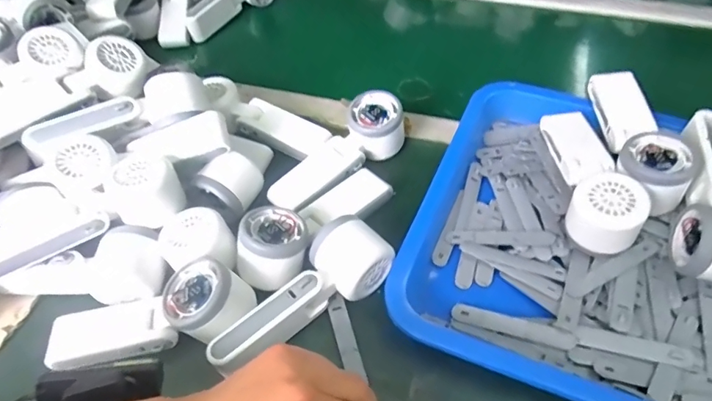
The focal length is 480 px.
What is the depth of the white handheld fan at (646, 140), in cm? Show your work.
Opposite edges: (591, 76), (681, 201)
Real size ≈ 14.7 cm
Size in the image = √((681 − 591)² + (201 − 76)²) = 154 px
Distance = focal length × real size / size in the image = 480 × 14.7 / 154 = 45.8 cm
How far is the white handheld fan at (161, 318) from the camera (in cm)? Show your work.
Opposite edges: (46, 366), (245, 283)
Real size ≈ 17.3 cm
Size in the image = √((245 − 46)² + (366 − 283)²) = 216 px
Distance = focal length × real size / size in the image = 480 × 17.3 / 216 = 38.4 cm
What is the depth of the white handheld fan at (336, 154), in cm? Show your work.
Opposite edges: (398, 98), (291, 210)
Real size ≈ 16.2 cm
Size in the image = √((398 − 291)² + (210 − 98)²) = 155 px
Distance = focal length × real size / size in the image = 480 × 16.2 / 155 = 50.2 cm
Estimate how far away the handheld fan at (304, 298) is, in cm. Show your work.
Opposite edges: (369, 227), (224, 376)
Real size ≈ 17.0 cm
Size in the image = √((369 − 224)² + (376 − 227)²) = 208 px
Distance = focal length × real size / size in the image = 480 × 17.0 / 208 = 39.2 cm
